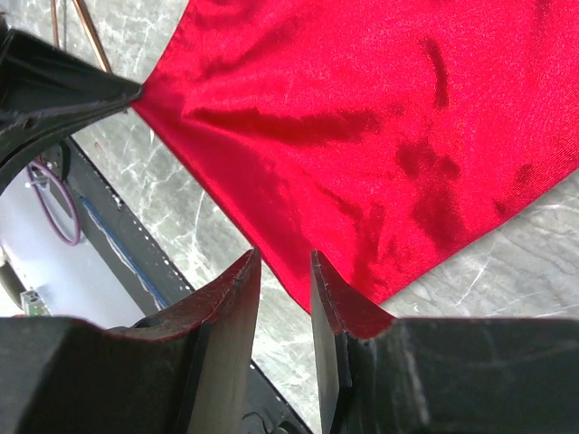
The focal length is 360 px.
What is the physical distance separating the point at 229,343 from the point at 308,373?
9.15 inches

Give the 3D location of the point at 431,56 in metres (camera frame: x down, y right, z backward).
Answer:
(-0.074, 0.063, -0.165)

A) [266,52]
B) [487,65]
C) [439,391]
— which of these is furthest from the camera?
[266,52]

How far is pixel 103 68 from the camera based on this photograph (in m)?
0.342

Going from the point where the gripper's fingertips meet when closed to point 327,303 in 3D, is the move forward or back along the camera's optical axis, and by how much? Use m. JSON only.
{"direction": "back", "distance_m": 0.060}

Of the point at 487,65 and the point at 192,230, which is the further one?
the point at 192,230

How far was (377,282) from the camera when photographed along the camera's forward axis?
21.8 centimetres

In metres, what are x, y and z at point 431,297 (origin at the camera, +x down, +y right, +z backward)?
(0.048, 0.078, -0.205)

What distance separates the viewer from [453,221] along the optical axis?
7.02 inches

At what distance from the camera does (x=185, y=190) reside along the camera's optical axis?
32.3 cm

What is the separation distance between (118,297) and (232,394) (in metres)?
0.463

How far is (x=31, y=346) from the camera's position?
33mm

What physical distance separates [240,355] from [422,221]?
12.6cm

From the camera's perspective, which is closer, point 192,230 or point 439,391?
point 439,391

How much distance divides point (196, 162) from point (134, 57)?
12.1 cm

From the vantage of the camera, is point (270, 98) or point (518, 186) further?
point (270, 98)

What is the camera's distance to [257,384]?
1.122ft

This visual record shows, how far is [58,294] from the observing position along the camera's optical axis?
68.0 centimetres

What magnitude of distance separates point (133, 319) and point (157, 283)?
0.364 ft

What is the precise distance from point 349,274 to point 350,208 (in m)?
0.043

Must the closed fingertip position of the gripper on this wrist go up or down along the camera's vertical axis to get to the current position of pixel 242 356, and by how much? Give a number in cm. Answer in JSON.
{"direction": "down", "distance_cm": 2.3}

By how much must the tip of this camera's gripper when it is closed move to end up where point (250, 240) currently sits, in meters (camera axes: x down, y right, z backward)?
(0.002, -0.031, -0.131)

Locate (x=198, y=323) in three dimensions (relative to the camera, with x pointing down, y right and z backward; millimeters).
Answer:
(23, -20, -74)

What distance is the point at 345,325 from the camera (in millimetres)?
74

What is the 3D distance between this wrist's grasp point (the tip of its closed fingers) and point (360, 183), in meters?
0.080

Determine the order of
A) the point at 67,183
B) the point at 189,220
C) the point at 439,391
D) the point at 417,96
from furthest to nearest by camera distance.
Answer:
the point at 67,183
the point at 189,220
the point at 417,96
the point at 439,391

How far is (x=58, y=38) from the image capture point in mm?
387
